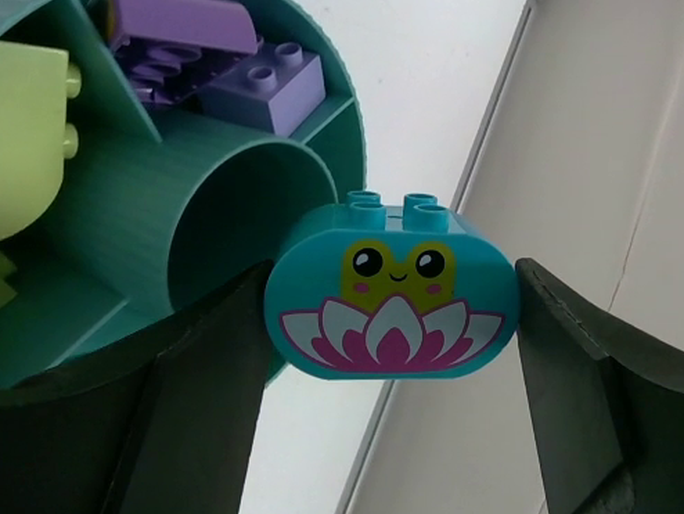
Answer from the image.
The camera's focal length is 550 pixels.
**Question:** Reading the image from its left edge, does the yellow lego near (x=22, y=85) come later than the teal lego near (x=382, y=293)?
**Answer:** No

**Question:** From the camera's perspective, if the gripper moves sideways to knock the yellow lego near (x=22, y=85) aside, is the gripper side closest to the yellow lego near (x=22, y=85) its left or right?
**Answer:** Left

